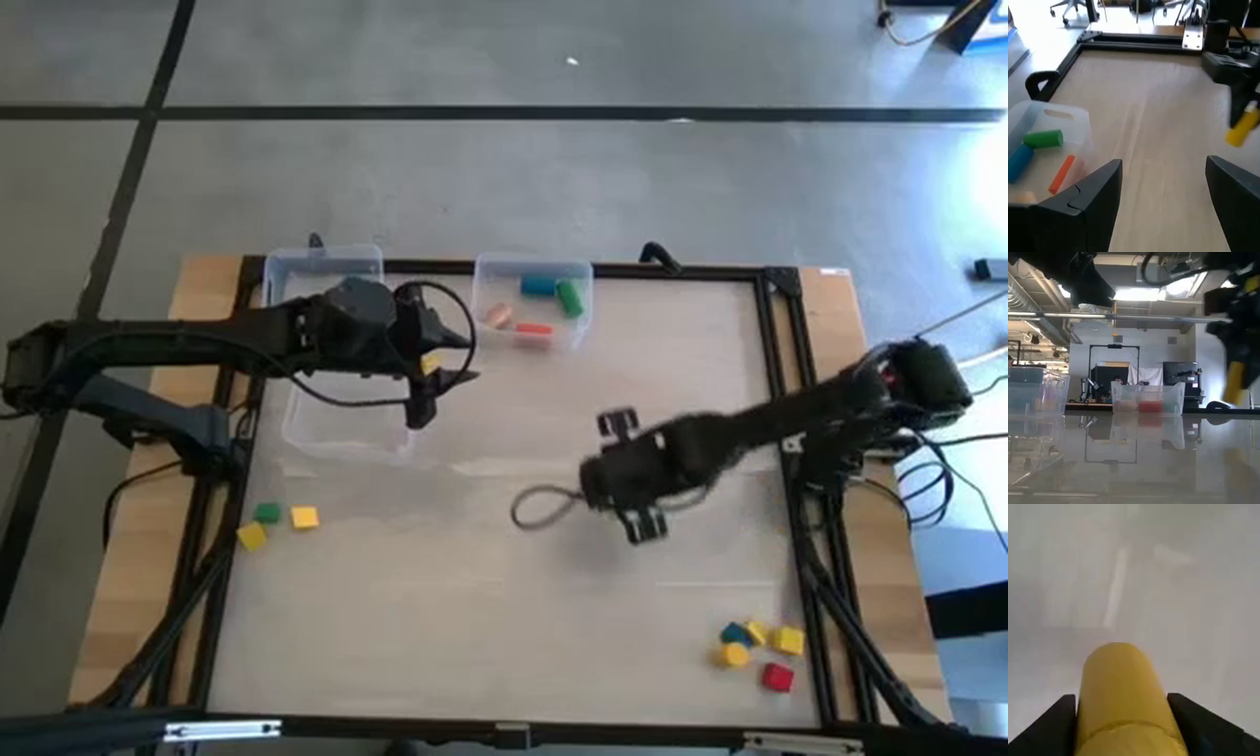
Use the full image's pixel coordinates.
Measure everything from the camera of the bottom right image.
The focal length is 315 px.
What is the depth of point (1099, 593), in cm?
16.8
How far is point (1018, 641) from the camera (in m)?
0.161
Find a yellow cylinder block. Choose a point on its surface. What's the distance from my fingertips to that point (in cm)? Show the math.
Where the fingertips would meet: at (1118, 715), depth ≈ 10.9 cm
Yellow cylinder block: at (1127, 728), depth ≈ 8.1 cm
Forward = object depth − fingertip depth = 8.1 − 10.9 = -2.8 cm
Right of the fingertips ≈ -0.1 cm
Down from the fingertips ≈ -0.1 cm
Straight-line distance = √(forward² + right² + down²) = √((-2.8)² + (-0.1)² + (-0.1)²) = 2.8 cm
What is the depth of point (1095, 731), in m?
0.082
